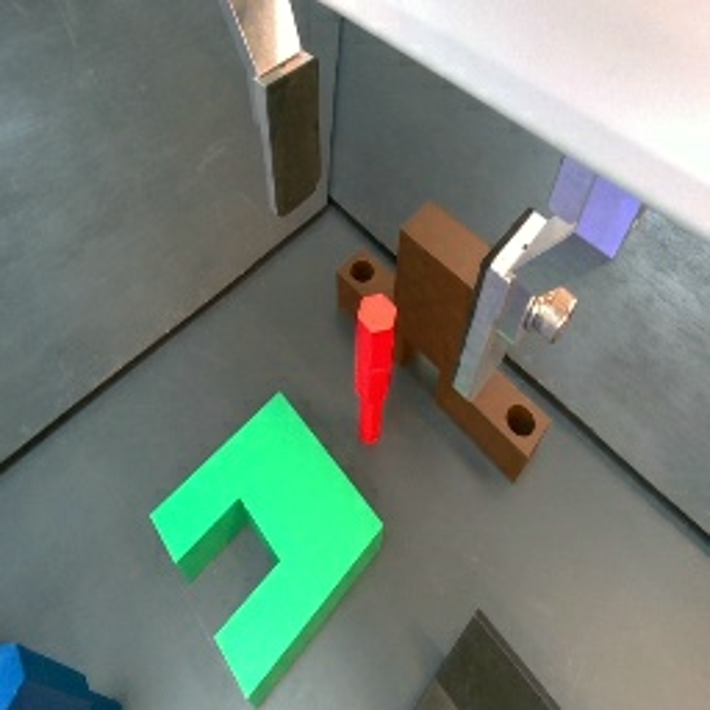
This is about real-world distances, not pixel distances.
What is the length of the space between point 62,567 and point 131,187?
208 mm

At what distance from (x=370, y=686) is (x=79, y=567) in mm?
190

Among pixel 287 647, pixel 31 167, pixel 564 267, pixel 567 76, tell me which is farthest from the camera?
pixel 31 167

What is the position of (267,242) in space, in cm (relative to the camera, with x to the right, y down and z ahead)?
(-7.2, -7.9, 39.5)

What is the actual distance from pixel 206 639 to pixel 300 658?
57 mm

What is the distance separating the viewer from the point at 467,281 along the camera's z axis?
25.2 centimetres

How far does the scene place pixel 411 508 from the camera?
0.29 meters

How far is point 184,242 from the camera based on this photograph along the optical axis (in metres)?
0.35

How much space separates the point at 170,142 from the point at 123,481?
0.655 feet

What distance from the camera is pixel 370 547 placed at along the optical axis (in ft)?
0.86

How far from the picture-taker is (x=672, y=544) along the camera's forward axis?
0.28 m

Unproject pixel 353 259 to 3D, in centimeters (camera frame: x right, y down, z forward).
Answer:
(0.6, -6.2, 36.2)

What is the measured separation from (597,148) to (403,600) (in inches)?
9.62

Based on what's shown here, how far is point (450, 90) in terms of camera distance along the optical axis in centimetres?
37.4

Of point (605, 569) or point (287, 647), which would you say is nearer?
point (287, 647)

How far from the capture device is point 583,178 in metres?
0.09

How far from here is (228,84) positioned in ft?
1.21

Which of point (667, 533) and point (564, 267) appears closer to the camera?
point (564, 267)

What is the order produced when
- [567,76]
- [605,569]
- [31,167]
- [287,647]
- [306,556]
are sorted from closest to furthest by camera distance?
[567,76]
[287,647]
[306,556]
[605,569]
[31,167]

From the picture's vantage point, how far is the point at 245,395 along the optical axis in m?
0.33

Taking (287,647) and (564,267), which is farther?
(287,647)

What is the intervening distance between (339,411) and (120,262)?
0.19 metres

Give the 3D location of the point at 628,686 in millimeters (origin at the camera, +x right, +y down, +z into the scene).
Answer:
(161, 141, 245)
